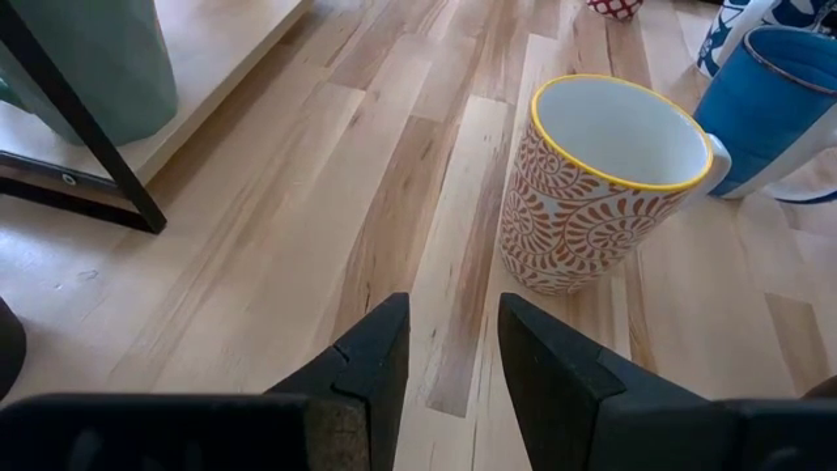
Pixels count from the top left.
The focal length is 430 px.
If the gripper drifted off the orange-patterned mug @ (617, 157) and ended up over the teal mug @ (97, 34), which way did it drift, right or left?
left
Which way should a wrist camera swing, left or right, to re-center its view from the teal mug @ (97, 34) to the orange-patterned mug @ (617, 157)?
right
